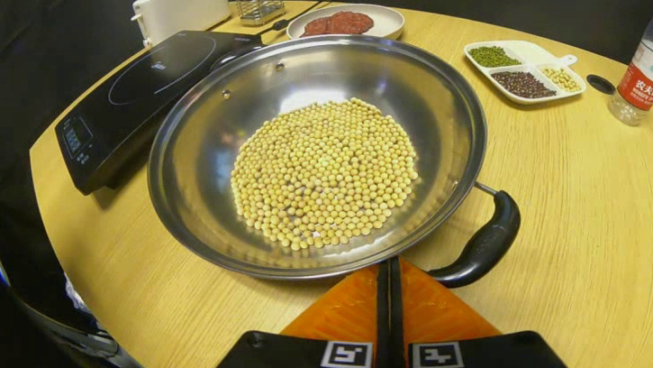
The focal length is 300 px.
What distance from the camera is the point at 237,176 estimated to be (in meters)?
0.26

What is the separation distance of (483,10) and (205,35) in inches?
21.37

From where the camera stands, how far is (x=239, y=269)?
0.479ft

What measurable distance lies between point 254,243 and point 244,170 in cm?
8.3

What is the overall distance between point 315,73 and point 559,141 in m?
0.28

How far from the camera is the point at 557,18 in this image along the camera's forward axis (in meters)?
0.34

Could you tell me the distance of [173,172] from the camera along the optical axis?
220mm

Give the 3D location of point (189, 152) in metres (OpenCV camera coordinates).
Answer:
(-0.126, -0.026, 0.242)

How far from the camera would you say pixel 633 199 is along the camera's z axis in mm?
167

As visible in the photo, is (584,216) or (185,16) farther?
(185,16)

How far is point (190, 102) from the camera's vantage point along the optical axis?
24.8 centimetres

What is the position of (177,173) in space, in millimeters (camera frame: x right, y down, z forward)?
(-127, -5, 223)

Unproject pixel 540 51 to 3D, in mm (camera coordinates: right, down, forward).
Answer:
(336, -234, 320)

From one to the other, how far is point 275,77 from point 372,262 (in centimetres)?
23.5

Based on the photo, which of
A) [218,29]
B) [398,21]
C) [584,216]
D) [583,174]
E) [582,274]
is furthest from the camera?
[218,29]

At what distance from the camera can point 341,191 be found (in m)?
0.23

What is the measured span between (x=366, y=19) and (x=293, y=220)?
1.422 ft

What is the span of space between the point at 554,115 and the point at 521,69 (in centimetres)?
10.0

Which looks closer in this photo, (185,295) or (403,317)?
(403,317)

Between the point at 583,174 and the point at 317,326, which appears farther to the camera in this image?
the point at 583,174

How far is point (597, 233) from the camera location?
0.546 feet

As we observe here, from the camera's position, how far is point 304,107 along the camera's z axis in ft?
0.94

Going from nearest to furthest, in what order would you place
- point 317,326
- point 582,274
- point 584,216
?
point 317,326
point 582,274
point 584,216
